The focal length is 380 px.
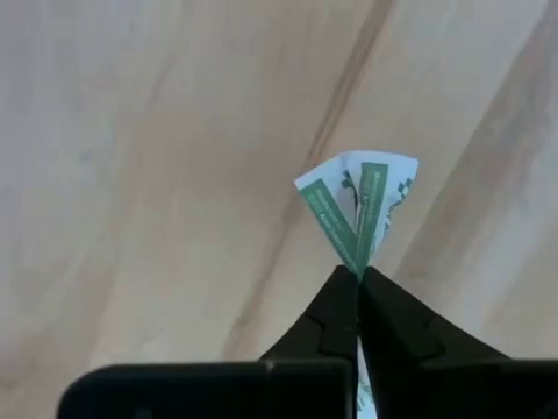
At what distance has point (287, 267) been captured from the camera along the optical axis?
0.427ft

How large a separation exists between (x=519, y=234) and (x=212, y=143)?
108 millimetres

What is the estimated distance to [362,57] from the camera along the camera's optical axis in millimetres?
105

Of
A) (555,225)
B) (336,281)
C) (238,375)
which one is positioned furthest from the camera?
(555,225)

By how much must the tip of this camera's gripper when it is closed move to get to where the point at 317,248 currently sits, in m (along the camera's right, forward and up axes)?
(-0.008, 0.020, 0.007)

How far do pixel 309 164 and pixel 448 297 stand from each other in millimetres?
72

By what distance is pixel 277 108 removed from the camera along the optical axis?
111 millimetres

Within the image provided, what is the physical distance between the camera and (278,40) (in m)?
0.10

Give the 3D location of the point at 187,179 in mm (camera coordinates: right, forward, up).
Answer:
(-28, 120, 9)

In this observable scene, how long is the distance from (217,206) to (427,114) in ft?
0.23

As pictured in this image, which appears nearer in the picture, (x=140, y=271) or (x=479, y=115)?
(x=479, y=115)

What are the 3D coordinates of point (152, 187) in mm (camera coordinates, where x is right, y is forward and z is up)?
(-39, 122, 7)

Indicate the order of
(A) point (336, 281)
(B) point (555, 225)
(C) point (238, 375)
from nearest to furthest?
1. (C) point (238, 375)
2. (A) point (336, 281)
3. (B) point (555, 225)

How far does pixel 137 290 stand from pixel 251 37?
9.1cm

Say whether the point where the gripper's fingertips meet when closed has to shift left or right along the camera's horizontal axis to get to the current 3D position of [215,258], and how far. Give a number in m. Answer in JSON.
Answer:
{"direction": "left", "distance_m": 0.043}

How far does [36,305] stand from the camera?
13.9cm

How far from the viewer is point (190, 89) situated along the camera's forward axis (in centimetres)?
11.0

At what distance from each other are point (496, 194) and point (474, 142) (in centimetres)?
2.1

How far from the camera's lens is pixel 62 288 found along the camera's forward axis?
0.446ft

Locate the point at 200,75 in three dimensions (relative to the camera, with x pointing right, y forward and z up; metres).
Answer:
(-0.022, 0.109, 0.038)

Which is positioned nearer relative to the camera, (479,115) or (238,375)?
(238,375)

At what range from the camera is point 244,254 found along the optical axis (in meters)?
0.13

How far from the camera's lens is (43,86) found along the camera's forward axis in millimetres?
112

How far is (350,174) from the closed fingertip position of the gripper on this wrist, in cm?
3.0

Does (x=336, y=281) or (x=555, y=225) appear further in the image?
(x=555, y=225)

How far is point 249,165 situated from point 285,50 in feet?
0.12

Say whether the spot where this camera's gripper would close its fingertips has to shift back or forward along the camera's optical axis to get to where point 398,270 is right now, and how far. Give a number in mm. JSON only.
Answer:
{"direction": "forward", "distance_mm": 22}
